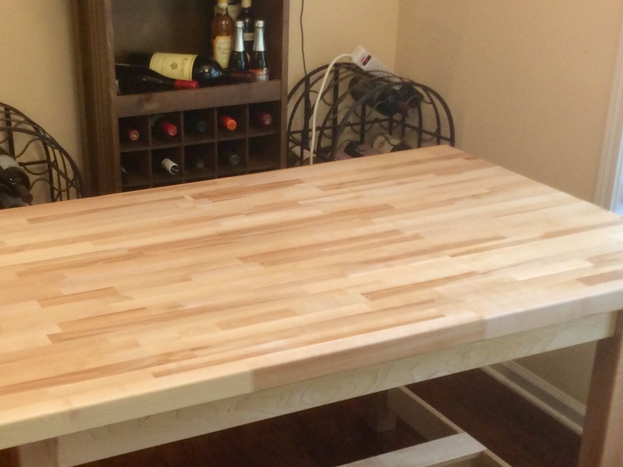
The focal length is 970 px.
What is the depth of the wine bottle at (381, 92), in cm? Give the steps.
Edges: (348, 88), (420, 102)
Real size ≈ 22.6 cm
Size in the image = √((420 − 348)² + (102 − 88)²) = 73 px
Depth = focal length × real size / size in the image = 970 × 22.6 / 73 = 300.3 cm
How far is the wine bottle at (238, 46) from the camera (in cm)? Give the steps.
Edges: (235, 20), (238, 73)
Real size ≈ 14.9 cm
Size in the image = √((238 − 235)² + (73 − 20)²) = 53 px
Depth = focal length × real size / size in the image = 970 × 14.9 / 53 = 272.7 cm
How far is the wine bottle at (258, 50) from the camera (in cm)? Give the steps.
Edges: (256, 20), (261, 80)
Real size ≈ 16.9 cm
Size in the image = √((261 − 256)² + (80 − 20)²) = 60 px
Depth = focal length × real size / size in the image = 970 × 16.9 / 60 = 273.2 cm
